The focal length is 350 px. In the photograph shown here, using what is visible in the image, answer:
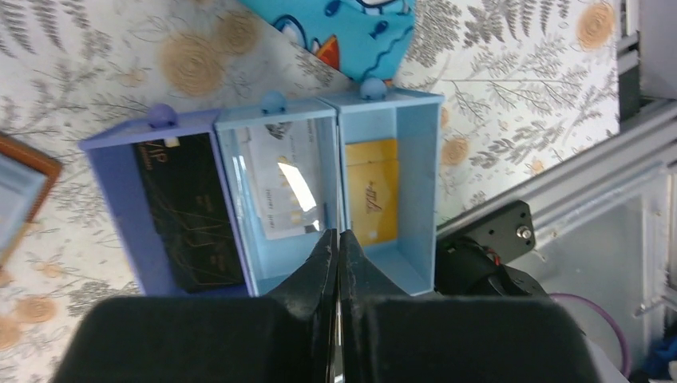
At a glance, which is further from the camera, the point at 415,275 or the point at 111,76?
the point at 415,275

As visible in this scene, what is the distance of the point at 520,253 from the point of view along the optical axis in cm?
39.5

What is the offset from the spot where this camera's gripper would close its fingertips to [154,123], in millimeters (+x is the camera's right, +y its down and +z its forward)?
(-122, -65, 75)

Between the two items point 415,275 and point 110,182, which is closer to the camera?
point 110,182

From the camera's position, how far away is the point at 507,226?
0.377 meters

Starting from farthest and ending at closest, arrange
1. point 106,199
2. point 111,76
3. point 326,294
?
point 111,76
point 106,199
point 326,294

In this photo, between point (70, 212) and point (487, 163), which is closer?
point (70, 212)

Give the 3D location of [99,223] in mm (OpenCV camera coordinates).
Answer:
(-200, 23, 283)

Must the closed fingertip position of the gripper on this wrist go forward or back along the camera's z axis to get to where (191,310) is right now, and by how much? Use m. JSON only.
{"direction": "back", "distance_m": 0.117}

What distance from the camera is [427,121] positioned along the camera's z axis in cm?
25.8

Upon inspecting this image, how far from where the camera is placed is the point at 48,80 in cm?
23.9

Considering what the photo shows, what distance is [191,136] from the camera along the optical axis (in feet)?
0.851

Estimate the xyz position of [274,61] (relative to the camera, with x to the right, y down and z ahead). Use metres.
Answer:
(-0.053, -0.105, 0.270)

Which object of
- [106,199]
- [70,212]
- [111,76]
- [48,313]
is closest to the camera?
[106,199]

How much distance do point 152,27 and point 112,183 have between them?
0.379 feet

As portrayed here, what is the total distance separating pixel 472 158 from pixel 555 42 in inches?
5.13

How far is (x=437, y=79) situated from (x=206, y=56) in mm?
194

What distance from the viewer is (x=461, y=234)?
37.3 centimetres

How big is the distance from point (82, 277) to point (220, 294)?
12.1cm

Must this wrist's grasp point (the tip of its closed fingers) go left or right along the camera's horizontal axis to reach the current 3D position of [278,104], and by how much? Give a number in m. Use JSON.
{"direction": "left", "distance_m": 0.044}

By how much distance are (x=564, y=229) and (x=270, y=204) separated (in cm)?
34.8

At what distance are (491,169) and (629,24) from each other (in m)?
0.207

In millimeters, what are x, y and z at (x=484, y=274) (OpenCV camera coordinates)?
(131, 73, 316)

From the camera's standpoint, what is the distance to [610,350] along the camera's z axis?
21.10 inches

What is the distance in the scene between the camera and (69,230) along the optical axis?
27.9 cm

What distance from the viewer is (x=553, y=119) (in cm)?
35.4

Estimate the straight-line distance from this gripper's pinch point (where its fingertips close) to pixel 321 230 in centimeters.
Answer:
17.6
